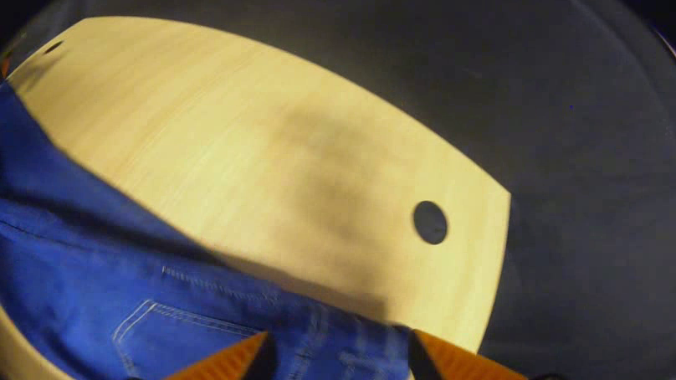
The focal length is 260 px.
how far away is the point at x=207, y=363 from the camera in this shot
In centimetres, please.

8

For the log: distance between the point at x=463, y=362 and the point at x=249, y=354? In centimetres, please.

11

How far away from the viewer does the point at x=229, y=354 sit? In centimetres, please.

9

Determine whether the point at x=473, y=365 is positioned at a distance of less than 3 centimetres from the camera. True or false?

False

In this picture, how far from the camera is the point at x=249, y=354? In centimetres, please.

10

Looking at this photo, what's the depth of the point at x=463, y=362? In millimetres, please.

80

